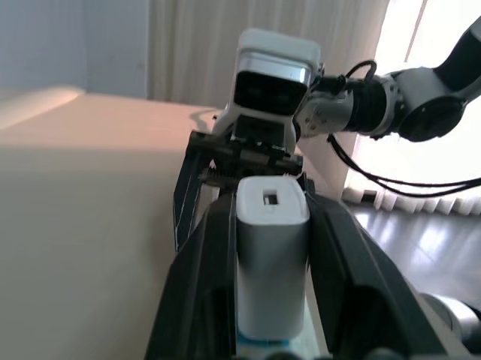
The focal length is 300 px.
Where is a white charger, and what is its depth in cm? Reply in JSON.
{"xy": [271, 205], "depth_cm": 9.1}
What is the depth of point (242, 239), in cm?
8.6
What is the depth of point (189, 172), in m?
0.188
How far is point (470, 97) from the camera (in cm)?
28.4
